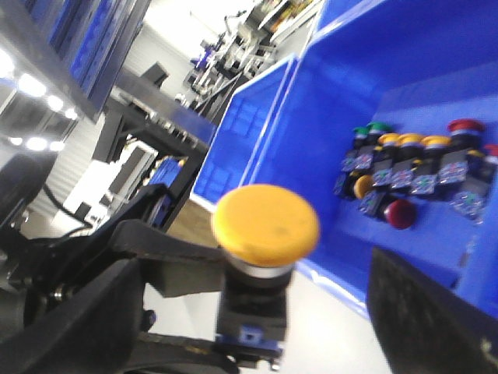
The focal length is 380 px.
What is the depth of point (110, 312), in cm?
9.4
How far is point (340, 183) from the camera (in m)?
0.610
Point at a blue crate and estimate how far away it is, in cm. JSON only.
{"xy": [412, 65], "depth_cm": 54.5}
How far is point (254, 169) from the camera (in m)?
0.608
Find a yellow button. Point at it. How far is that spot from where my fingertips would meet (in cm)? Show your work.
Where the fingertips would meet: at (254, 282), depth ≈ 11.7 cm
Yellow button: at (263, 224), depth ≈ 12.6 cm
Ahead = object depth − fingertip depth = 12.6 − 11.7 = 0.9 cm
Right of the fingertips ≈ 0.3 cm
Down from the fingertips ≈ -1.7 cm
Total distance = √(ahead² + right² + down²) = √(0.9² + 0.3² + (-1.7)²) = 1.9 cm
